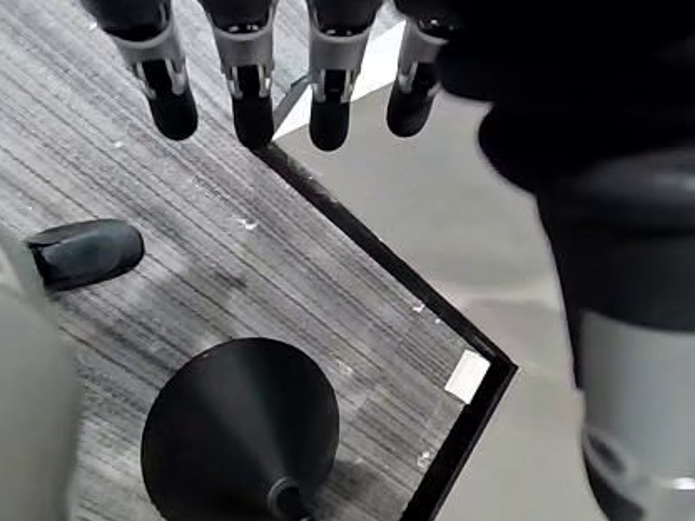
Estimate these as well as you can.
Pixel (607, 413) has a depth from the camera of nine centimetres.
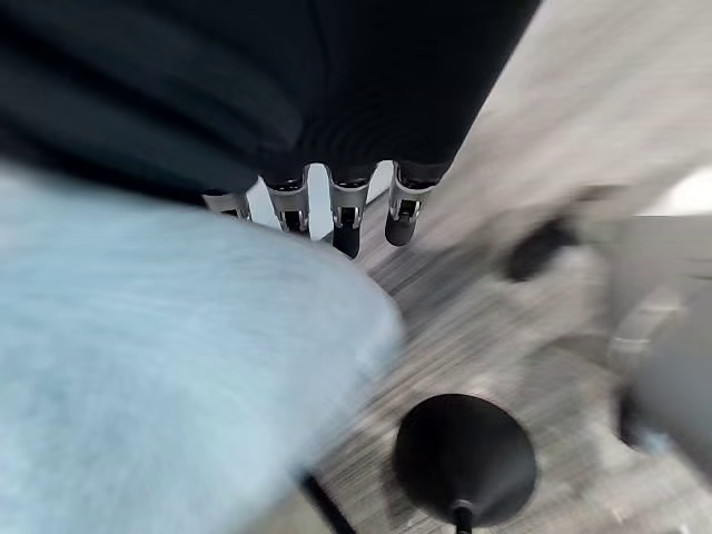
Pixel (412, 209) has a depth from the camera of fourteen centimetres.
